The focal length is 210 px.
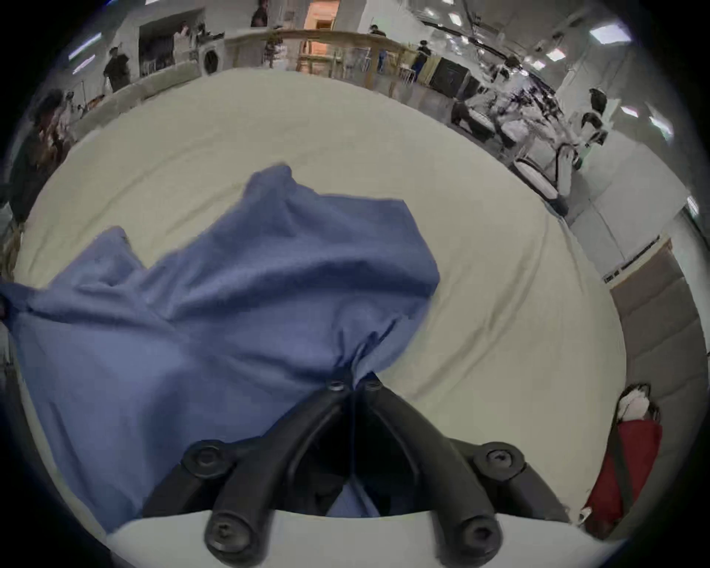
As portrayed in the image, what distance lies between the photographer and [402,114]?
0.416m

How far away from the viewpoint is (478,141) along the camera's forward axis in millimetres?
2256

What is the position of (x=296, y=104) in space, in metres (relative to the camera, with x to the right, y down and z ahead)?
(-0.115, -0.355, 0.303)

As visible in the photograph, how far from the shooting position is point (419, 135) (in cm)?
34.6

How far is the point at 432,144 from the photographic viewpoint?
34.0 cm

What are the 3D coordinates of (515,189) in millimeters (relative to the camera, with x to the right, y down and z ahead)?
(397, -235, 386)

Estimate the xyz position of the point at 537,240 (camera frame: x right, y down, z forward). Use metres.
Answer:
(0.336, -0.080, 0.283)

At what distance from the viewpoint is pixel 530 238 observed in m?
0.275

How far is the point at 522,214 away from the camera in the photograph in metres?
0.314

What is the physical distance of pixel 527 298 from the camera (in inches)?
7.91

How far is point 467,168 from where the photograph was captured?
0.328m

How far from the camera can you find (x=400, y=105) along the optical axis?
0.473 meters
